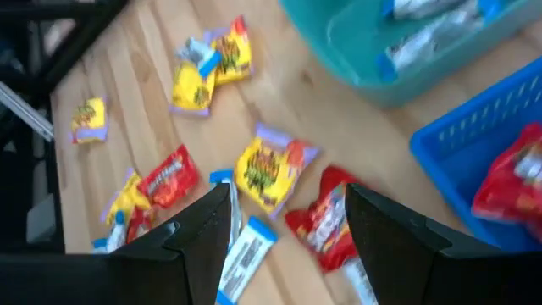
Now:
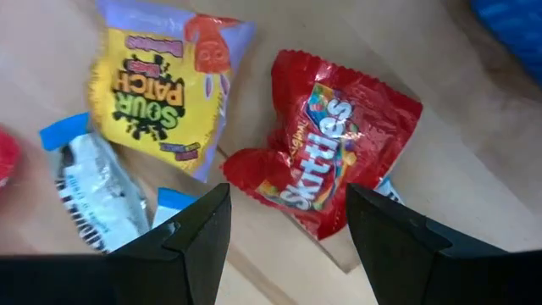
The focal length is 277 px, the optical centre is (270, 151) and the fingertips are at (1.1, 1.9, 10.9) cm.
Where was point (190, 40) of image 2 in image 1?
[288, 149]
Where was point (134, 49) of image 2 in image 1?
[263, 147]
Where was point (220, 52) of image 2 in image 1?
[299, 157]
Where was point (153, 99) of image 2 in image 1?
[263, 171]
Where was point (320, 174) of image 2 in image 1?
[329, 230]
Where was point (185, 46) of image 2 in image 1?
[285, 151]
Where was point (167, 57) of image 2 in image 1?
[276, 154]
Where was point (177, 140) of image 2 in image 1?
[267, 194]
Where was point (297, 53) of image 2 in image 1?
[337, 166]
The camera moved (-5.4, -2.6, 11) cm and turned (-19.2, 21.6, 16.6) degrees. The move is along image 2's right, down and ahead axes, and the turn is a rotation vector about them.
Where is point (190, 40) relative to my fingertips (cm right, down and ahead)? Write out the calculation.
Same point in image 1: (288, 149)
Lens distortion: small, but there's too little parallax to triangulate reliably
Depth ≈ 12.1 cm
Right of the camera = (x - centre x) * depth / focal length = (190 - 270) * 12.1 / 277 = -3.5 cm
Down from the camera = (y - centre y) * depth / focal length = (40 - 151) * 12.1 / 277 = -4.8 cm
Offset = (right, down, depth) - fingertips = (-3.5, -4.8, 12.1) - (1.1, 1.9, 10.9) = (-4.6, -6.7, 1.2) cm
Would closing now pinch that exact spot? no
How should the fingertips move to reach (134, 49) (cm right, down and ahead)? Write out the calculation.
Same point in image 1: (263, 147)
Lens distortion: small, but there's too little parallax to triangulate reliably
Depth ≈ 12.4 cm
Right of the camera = (x - centre x) * depth / focal length = (134 - 270) * 12.4 / 277 = -6.1 cm
Down from the camera = (y - centre y) * depth / focal length = (49 - 151) * 12.4 / 277 = -4.6 cm
Offset = (right, down, depth) - fingertips = (-6.1, -4.6, 12.4) - (1.1, 1.9, 10.9) = (-7.2, -6.5, 1.5) cm
Would closing now pinch that exact spot? no
